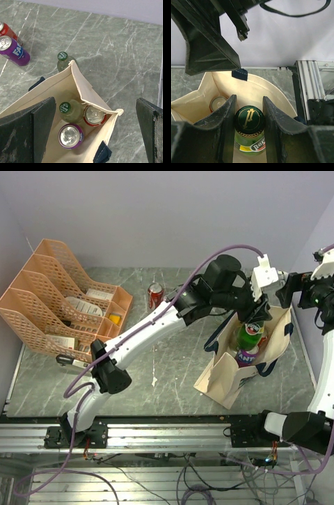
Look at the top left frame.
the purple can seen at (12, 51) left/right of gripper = Left.
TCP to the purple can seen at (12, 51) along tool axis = 10.9 in.
